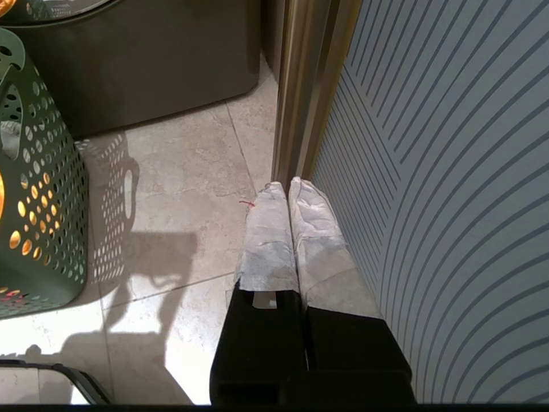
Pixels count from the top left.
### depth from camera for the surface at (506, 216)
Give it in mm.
About 198 mm

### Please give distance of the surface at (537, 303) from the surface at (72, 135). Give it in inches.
About 32.0 in

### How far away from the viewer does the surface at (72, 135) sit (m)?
About 0.752 m

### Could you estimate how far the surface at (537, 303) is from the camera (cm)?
About 19.2 cm

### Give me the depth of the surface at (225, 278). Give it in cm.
About 67.8 cm

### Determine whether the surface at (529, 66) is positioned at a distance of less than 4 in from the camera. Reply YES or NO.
NO

